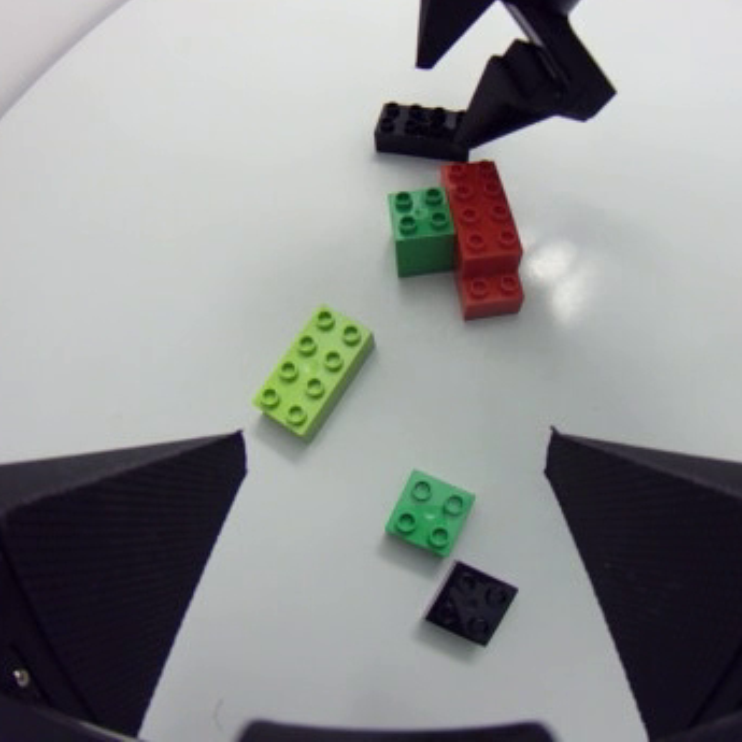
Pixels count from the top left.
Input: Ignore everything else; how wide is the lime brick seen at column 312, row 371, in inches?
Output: 1.4
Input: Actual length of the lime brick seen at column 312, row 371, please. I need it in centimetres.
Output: 6.2
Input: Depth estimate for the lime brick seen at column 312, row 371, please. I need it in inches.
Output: 9.3
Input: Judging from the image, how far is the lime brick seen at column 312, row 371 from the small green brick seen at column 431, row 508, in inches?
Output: 3.4
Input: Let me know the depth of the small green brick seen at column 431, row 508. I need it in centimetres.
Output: 20.7
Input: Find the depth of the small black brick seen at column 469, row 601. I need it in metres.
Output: 0.188
